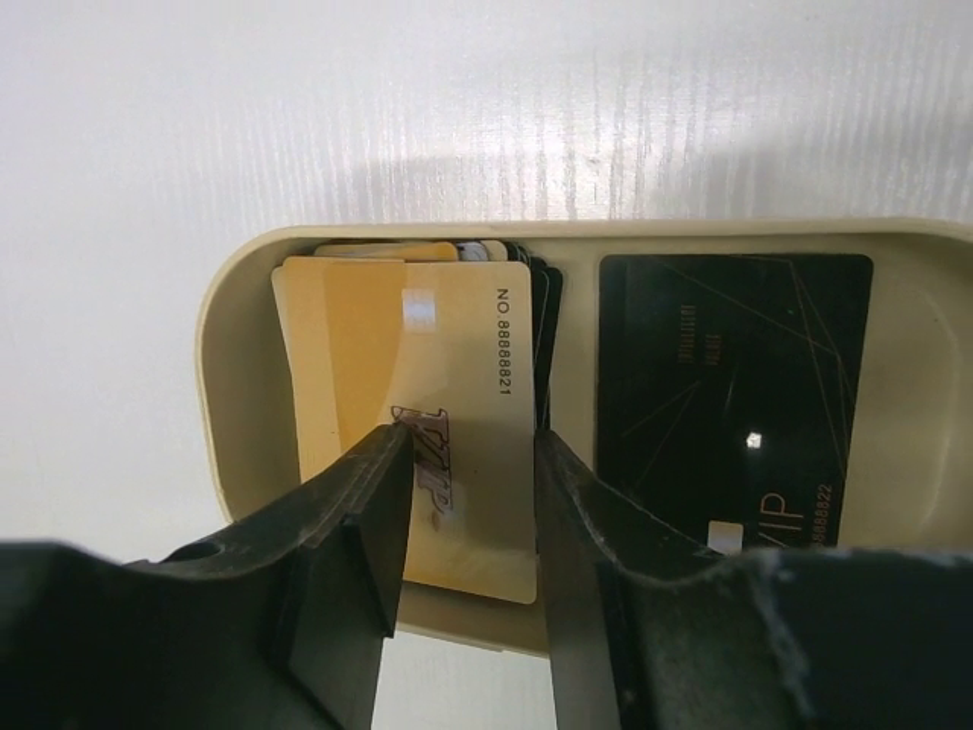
1. Does the black card at (732, 380) have a width below 100 mm?
yes
2. If the robot picked up the black card at (732, 380), which horizontal direction would it need to carry it to reach the tan round-ended tray at (228, 396)?
left
3. is the gold card at (365, 365) left or right of the black card at (732, 380) in this picture?
left
